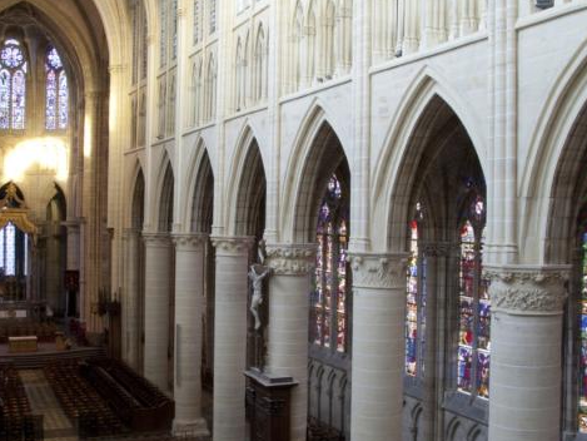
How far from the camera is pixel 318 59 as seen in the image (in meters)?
19.6

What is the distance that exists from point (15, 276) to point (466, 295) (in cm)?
3863

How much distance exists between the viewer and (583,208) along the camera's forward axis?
18.6 m

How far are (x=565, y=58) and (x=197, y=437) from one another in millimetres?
19601

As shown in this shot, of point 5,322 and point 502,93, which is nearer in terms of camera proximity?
point 502,93

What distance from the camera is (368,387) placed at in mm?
17190

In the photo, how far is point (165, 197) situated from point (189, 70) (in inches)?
229

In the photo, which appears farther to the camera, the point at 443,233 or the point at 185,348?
the point at 185,348

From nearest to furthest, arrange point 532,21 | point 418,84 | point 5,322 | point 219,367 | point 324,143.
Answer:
point 532,21 → point 418,84 → point 324,143 → point 219,367 → point 5,322

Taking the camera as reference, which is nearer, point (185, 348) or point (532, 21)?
point (532, 21)

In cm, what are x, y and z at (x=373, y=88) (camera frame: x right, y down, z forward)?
(159, -263, 1706)

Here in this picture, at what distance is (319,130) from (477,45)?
636 centimetres

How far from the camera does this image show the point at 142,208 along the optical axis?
38019mm

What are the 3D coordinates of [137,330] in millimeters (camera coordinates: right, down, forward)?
(-6865, 4807, 37133)

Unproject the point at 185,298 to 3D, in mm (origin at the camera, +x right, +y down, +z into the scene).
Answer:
(-3605, 2619, 28398)

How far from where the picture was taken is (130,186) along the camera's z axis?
123ft

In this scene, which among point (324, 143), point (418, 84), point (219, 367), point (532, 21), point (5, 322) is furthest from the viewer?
point (5, 322)

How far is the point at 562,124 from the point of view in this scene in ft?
40.7

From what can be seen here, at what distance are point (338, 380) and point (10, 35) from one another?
1339 inches

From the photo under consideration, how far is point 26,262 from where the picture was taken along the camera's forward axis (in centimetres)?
5444

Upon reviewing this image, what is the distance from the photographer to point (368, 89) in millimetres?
17132

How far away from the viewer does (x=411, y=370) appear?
2456cm

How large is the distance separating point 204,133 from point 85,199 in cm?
2137
